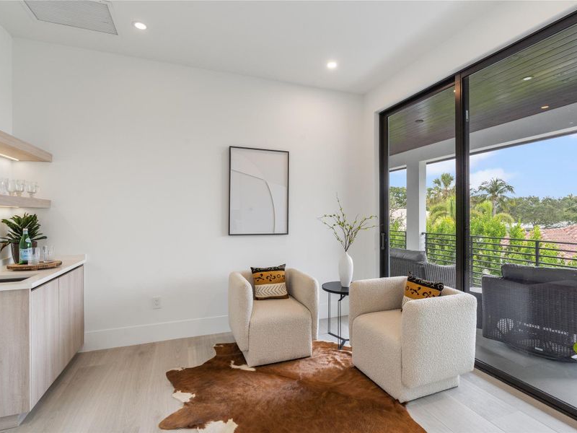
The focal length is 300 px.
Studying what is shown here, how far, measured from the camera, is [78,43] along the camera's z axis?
285cm

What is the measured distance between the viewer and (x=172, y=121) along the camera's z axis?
3.20 metres

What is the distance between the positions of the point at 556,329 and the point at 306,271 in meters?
2.37

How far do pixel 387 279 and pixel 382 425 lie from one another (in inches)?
44.9

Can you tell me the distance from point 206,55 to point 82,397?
314 centimetres

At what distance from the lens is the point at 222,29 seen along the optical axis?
2621mm

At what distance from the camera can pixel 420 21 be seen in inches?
97.8

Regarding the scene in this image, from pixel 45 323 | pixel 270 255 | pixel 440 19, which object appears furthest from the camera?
pixel 270 255

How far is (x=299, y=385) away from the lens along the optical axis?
2.24 meters

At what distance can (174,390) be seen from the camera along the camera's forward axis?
222 centimetres

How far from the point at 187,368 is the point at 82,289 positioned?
1273 mm

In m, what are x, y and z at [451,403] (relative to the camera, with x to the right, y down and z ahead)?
(1.13, 1.29, 2.04)

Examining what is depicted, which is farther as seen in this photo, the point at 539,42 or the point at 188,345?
the point at 188,345

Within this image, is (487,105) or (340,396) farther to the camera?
(487,105)

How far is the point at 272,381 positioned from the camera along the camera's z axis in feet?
7.57

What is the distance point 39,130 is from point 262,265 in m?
2.56

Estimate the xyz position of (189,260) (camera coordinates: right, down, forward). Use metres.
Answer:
(-1.08, 0.48, 3.25)

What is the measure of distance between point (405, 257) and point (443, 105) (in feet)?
5.43

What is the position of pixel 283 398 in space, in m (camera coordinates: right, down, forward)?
(-0.03, 1.28, 2.08)

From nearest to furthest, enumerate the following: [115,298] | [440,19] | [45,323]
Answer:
1. [45,323]
2. [440,19]
3. [115,298]

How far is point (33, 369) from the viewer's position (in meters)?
1.90

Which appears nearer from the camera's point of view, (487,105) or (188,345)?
(487,105)

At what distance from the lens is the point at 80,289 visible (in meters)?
2.76
